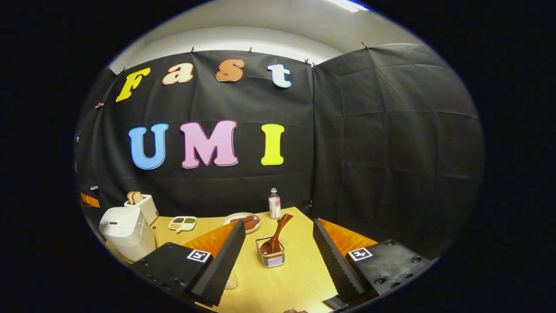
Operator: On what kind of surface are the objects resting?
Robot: A light wood-coloured table
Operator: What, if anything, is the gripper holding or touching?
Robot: Nothing; the jaws are open
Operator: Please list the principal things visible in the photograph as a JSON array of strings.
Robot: ["colourful letters", "black curtain", "table", "white appliance", "bottle", "small container with a brown utensil", "plate", "gripper jaws"]
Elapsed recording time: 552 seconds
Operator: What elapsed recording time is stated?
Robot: 552 seconds
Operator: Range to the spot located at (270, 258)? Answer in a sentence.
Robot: The spot located at (270, 258) sits 316 mm from the camera.
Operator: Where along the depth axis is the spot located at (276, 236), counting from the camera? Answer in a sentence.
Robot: The range from the camera to the spot located at (276, 236) is 386 mm.
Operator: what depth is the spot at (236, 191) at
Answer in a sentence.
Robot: The spot at (236, 191) lies at roughly 885 mm from the camera.
